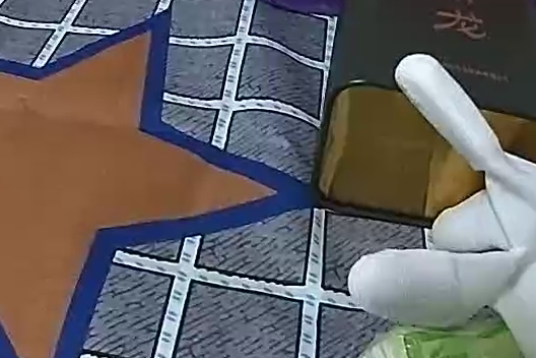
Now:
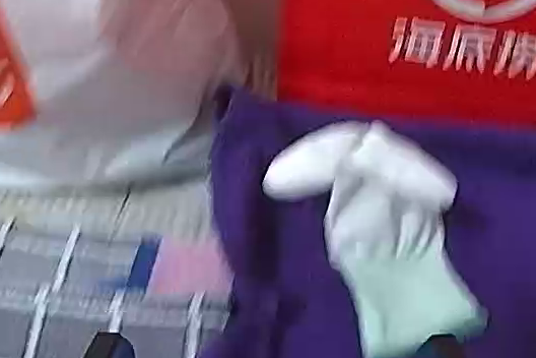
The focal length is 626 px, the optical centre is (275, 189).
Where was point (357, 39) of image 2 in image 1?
out of view
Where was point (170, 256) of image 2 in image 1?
out of view
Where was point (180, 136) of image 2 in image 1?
out of view
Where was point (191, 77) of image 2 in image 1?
out of view
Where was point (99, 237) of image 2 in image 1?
out of view
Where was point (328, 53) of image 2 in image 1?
out of view
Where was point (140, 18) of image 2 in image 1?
out of view
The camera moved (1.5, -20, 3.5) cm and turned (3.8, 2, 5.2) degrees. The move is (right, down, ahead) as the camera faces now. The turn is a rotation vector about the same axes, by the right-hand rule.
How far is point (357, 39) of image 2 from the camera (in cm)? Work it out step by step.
Same point in image 1: out of view, so can't triangulate
Depth ≈ 36.1 cm
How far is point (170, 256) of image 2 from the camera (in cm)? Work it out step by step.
Same point in image 1: out of view, so can't triangulate
Depth ≈ 35.0 cm
